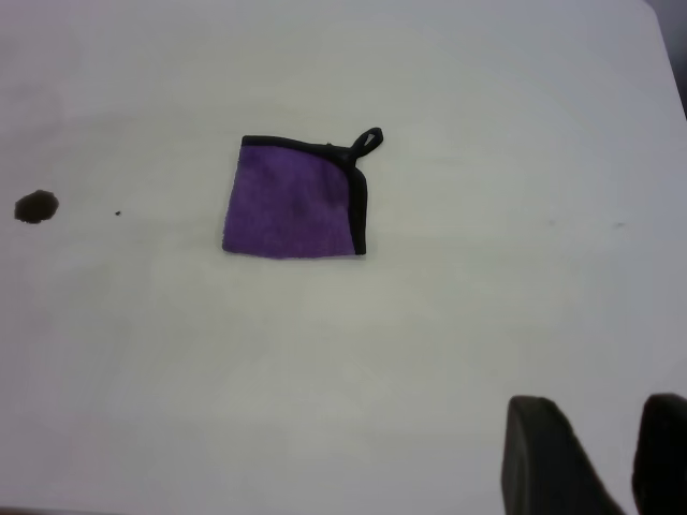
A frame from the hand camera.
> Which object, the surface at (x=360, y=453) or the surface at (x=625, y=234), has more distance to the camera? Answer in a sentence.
Comparing the surface at (x=360, y=453) with the surface at (x=625, y=234), the object at greater depth is the surface at (x=625, y=234).
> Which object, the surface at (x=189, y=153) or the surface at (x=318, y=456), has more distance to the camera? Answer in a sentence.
Comparing the surface at (x=189, y=153) with the surface at (x=318, y=456), the object at greater depth is the surface at (x=189, y=153).
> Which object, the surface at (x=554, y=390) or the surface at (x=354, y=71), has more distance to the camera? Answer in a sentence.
Comparing the surface at (x=554, y=390) with the surface at (x=354, y=71), the object at greater depth is the surface at (x=354, y=71).
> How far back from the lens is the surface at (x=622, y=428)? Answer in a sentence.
The surface at (x=622, y=428) sits 47.1 centimetres from the camera.
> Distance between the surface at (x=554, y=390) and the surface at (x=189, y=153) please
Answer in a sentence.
The 3D distance between the surface at (x=554, y=390) and the surface at (x=189, y=153) comes to 36.9 centimetres.
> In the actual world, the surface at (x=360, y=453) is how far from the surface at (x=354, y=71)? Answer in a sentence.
Taking depth into account, the surface at (x=360, y=453) and the surface at (x=354, y=71) are 38.0 centimetres apart.
